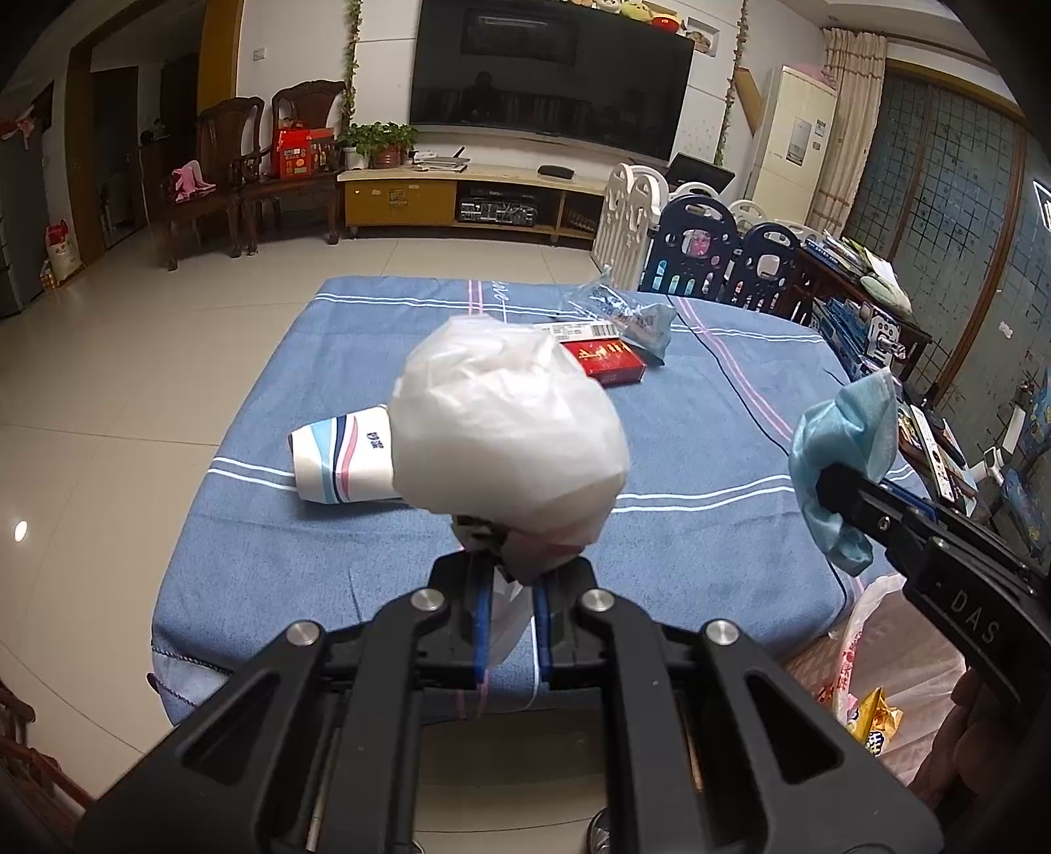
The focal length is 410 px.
Which half, top or bottom, does the paper cup located at (344,464) occupy after the frame is given a three-quarter turn anticlockwise?
top
Does a leftward nudge carry the paper cup located at (344,464) toward the centre or away from the centre of the image?
away from the centre
